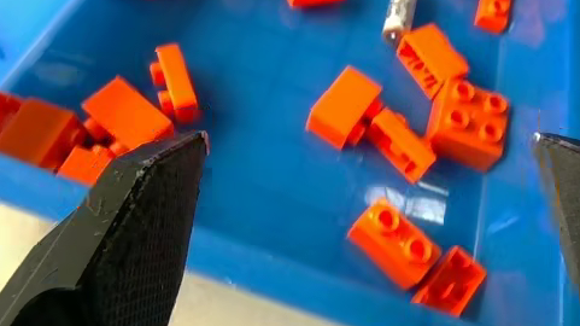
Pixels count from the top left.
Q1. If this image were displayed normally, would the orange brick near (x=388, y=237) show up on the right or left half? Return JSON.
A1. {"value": "right"}

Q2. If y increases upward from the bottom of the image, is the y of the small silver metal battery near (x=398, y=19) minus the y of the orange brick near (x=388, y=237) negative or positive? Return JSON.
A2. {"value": "positive"}

